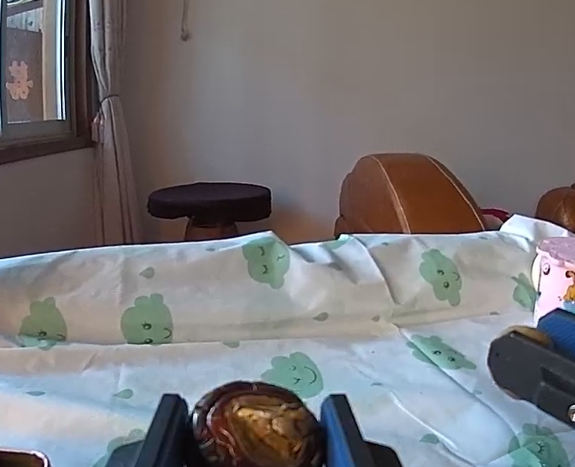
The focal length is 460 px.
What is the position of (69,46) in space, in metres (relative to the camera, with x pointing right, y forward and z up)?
(-1.065, 1.979, 0.980)

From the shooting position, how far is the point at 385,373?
0.32 metres

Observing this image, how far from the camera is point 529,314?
0.43 m

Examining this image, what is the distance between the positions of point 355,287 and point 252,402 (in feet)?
1.02

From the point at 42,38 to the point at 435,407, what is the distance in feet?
7.66

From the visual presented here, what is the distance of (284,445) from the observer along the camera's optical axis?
3.82 inches

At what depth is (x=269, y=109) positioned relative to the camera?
244.6cm

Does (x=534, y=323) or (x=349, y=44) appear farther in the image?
(x=349, y=44)

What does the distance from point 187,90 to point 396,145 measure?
1.19 m

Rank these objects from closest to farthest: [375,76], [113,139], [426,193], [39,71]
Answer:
[426,193] < [39,71] < [113,139] < [375,76]

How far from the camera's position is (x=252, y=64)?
2393mm

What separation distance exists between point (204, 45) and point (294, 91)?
0.56 meters

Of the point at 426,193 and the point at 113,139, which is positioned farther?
the point at 113,139

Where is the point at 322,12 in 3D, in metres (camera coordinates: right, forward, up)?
(0.210, 2.302, 1.225)

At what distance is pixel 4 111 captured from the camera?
1538 millimetres

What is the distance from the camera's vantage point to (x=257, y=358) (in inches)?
13.48

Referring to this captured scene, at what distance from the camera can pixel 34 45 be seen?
182.3 centimetres
